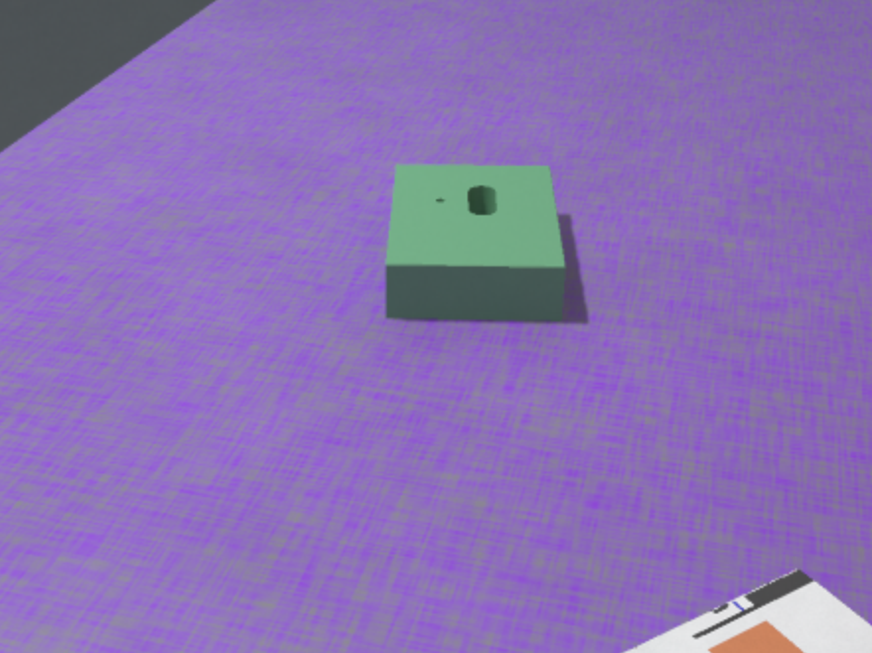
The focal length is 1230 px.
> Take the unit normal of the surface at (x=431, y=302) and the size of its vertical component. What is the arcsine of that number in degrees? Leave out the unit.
0
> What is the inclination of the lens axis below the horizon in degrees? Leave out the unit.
31
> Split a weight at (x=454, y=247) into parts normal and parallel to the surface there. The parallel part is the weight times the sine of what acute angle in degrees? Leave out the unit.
0
